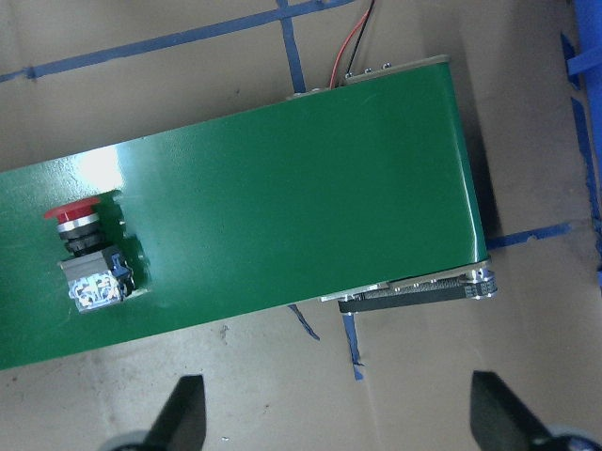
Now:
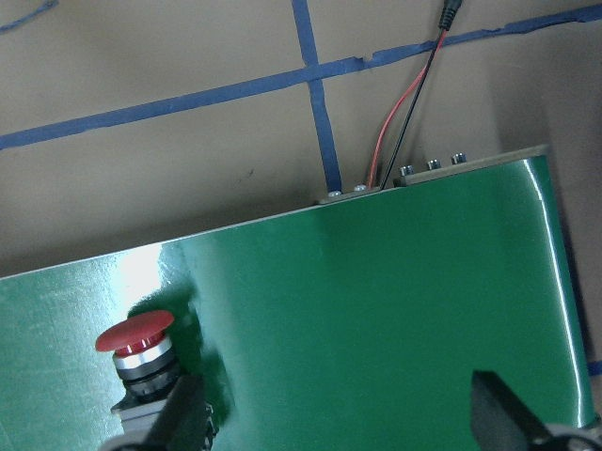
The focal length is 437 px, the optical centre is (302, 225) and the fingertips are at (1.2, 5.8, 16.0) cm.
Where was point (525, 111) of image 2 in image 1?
[447, 39]
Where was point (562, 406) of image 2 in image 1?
[462, 247]
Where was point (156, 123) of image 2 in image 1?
[162, 54]
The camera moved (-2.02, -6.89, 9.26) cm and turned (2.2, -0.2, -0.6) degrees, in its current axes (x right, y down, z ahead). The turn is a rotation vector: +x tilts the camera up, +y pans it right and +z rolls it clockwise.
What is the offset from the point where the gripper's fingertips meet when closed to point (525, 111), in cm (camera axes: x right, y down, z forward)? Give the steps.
Same point in image 1: (447, 39)
Lens distortion: small
Without the rotation = (447, 39) rotated by (-2.2, 0.2, 0.6) degrees = (448, 60)
Disparity in x = 448 - 525 = -77 px
Pixels from centre = 448 - 302 = 146 px
Depth = (focal length * move right - pixels from centre * move ahead) / disparity = (437 * (-2.02) - 146 * 9.26) / (-77) = (-882.74 - 1351.96) / (-77) = -2234.7 / (-77) = 29.0 cm
Right of the camera = (x - centre x) * depth / focal length = (525 - 302) * 29.0 / 437 = 14.8 cm
Down from the camera = (y - centre y) * depth / focal length = (111 - 225) * 29.0 / 437 = -7.6 cm
Offset = (right, down, depth) - fingertips = (14.8, -7.6, 29.0) - (1.2, 5.8, 16.0) = (13.6, -13.4, 13.0) cm
Between the fingers? no
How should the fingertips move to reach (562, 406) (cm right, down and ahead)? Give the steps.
Same point in image 1: (462, 247)
Lens distortion: small
Without the rotation = (462, 247) rotated by (-2.2, 0.2, 0.6) degrees = (464, 266)
Disparity in y = 266 - 406 = -140 px
Pixels from centre = 266 - 225 = 41 px
Depth = (focal length * move down - pixels from centre * move ahead) / disparity = (437 * (-6.89) - 41 * 9.26) / (-140) = (-3010.93 - 379.66) / (-140) = -3390.59 / (-140) = 24.2 cm
Right of the camera = (x - centre x) * depth / focal length = (562 - 302) * 24.2 / 437 = 14.4 cm
Down from the camera = (y - centre y) * depth / focal length = (406 - 225) * 24.2 / 437 = 10.0 cm
Offset = (right, down, depth) - fingertips = (14.4, 10.0, 24.2) - (1.2, 5.8, 16.0) = (13.2, 4.2, 8.2) cm
Between the fingers? no
